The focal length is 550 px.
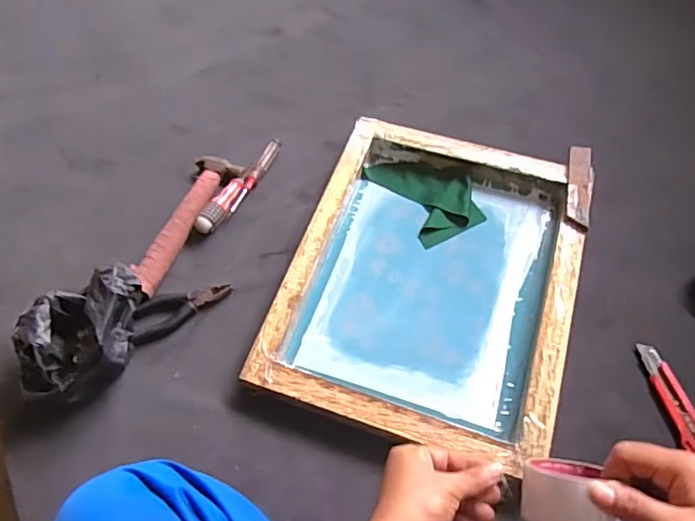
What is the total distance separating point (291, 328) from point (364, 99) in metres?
0.448

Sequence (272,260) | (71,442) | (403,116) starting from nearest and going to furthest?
1. (71,442)
2. (272,260)
3. (403,116)

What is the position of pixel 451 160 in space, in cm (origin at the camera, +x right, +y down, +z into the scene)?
(16.3, -15.6, 86.9)

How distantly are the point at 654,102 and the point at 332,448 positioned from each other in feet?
2.483

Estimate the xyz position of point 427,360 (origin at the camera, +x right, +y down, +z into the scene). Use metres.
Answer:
(0.105, 0.132, 0.731)

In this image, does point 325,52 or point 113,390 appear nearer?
point 113,390

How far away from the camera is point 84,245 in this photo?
0.829m

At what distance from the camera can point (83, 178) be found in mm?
880

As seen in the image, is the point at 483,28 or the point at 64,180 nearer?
the point at 64,180

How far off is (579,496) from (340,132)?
670mm

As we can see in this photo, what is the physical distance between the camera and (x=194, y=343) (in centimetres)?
74.0

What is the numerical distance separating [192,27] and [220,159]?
369mm

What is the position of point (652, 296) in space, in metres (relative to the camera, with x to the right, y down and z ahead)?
(0.412, 0.048, 0.756)

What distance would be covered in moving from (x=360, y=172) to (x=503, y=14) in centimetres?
47.7

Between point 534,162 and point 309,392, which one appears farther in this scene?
point 534,162

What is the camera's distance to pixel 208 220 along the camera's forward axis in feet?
2.684

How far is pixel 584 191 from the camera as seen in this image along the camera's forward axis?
2.612 ft

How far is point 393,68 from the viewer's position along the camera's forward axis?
1.001 metres

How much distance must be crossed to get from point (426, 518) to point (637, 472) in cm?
16.8

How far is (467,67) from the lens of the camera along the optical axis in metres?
1.007

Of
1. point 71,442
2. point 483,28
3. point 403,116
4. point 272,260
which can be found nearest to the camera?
point 71,442

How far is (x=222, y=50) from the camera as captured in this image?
103.7cm

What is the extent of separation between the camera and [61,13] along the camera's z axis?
3.467ft
